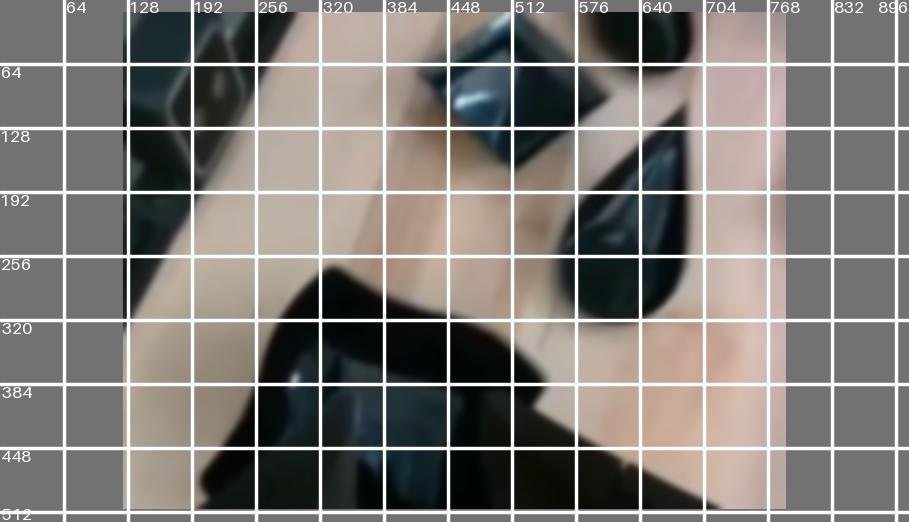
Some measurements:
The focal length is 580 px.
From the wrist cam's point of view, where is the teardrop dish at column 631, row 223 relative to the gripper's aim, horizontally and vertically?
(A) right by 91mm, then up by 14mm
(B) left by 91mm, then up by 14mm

A

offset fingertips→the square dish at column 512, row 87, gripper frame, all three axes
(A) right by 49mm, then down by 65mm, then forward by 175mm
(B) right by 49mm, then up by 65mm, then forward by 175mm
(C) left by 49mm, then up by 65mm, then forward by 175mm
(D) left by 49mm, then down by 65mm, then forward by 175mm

B

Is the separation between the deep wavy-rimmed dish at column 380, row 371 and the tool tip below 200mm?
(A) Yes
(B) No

A

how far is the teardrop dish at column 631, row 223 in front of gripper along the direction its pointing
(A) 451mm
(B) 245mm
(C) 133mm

C

